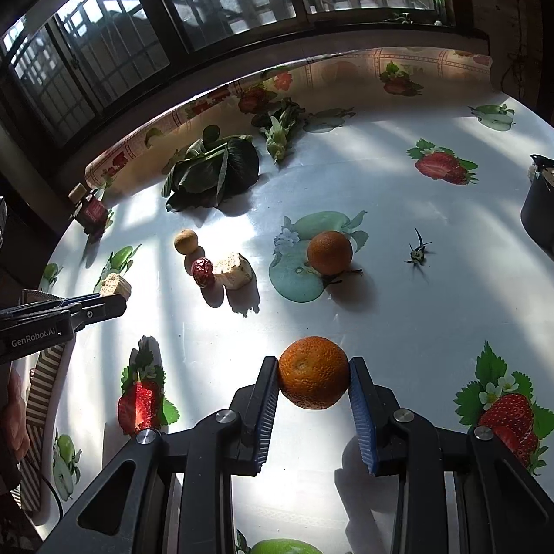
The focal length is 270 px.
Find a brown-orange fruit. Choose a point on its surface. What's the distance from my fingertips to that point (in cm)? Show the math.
Where the fingertips would meet: at (310, 371), depth ≈ 12.9 cm
Brown-orange fruit: at (314, 369), depth ≈ 10.7 cm
Forward = object depth - fingertip depth = 10.7 - 12.9 = -2.2 cm
Right of the fingertips ≈ 0.1 cm
Down from the fingertips ≈ -0.7 cm
Straight-line distance = √(forward² + right² + down²) = √((-2.2)² + 0.1² + (-0.7)²) = 2.3 cm
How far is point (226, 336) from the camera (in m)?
0.19
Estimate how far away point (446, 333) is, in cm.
15.6
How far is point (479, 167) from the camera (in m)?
0.22
